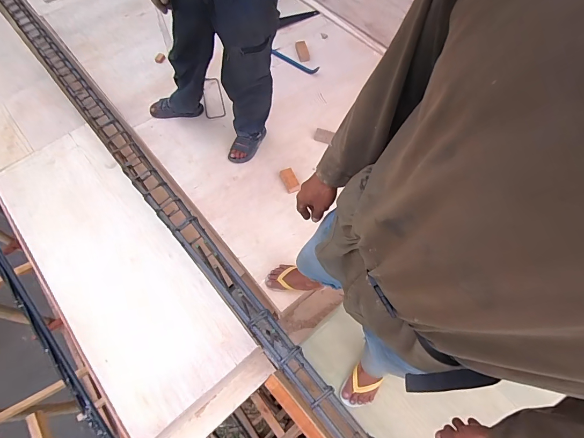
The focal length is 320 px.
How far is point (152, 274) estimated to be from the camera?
55.11 inches

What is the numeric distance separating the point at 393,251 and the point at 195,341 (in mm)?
1247

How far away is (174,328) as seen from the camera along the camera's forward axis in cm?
133.0

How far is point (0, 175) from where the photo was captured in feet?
5.22

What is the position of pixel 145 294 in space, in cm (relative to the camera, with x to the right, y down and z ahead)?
(-62.9, 32.3, 136.3)

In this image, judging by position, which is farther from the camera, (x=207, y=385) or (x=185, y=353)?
(x=185, y=353)

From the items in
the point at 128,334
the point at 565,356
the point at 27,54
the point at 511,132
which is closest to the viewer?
the point at 511,132

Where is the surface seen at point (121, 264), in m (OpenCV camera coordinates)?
(-0.745, 0.200, 1.387)

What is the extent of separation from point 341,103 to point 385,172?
1619 mm

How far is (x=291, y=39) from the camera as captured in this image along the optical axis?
216.7cm

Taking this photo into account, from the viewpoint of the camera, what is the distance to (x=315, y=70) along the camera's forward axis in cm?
199.6

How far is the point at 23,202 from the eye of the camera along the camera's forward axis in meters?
1.53

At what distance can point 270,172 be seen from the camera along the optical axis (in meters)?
1.60

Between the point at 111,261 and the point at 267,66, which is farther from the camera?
the point at 111,261

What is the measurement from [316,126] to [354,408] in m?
1.33

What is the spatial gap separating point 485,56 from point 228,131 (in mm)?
1657

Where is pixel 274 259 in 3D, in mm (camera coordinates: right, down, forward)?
(-79, 178, 1394)

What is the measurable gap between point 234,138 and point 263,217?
513 mm

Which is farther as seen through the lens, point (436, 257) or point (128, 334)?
point (128, 334)

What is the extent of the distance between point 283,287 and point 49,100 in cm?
162.6

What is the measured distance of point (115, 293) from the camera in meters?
1.33

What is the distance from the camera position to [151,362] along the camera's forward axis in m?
1.25

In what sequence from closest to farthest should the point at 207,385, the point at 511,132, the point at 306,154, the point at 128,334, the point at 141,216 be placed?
1. the point at 511,132
2. the point at 207,385
3. the point at 128,334
4. the point at 141,216
5. the point at 306,154
